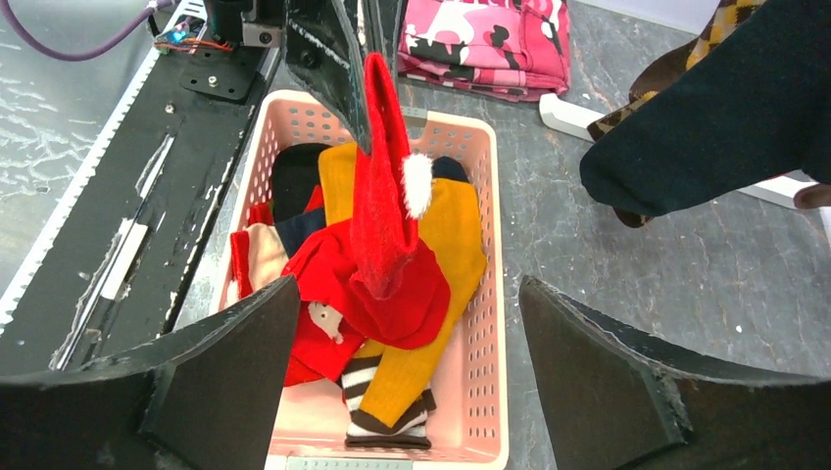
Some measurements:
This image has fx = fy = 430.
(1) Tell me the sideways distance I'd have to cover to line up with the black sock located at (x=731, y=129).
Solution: 17.2 cm right
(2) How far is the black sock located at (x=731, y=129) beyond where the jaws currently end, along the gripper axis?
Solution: 10.5 cm
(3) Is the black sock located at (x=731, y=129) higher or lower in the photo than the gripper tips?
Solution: higher
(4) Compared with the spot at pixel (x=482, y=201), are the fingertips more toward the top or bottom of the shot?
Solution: bottom
